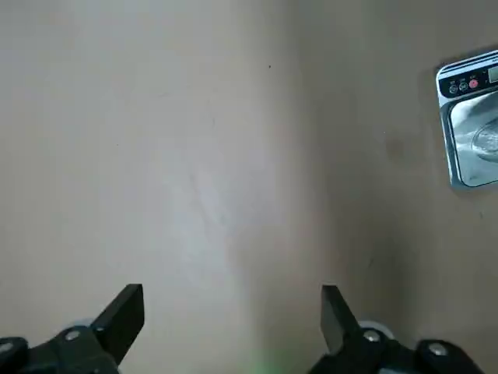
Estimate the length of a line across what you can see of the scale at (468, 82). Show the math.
True size ≈ 20.0 cm
Opposite edges: (466, 59), (466, 188)
Apparent size = 188 - 59 = 129 px
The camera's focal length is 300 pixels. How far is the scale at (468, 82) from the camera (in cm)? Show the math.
Distance from the camera = focal length × true size / apparent size = 300 × 20.0 / 129 = 46.5 cm
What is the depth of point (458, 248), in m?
0.542
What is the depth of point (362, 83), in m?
0.490
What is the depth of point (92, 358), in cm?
8.2
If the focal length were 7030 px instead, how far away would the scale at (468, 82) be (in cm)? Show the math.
Distance from the camera = focal length × true size / apparent size = 7030 × 20.0 / 129 = 1089.9 cm
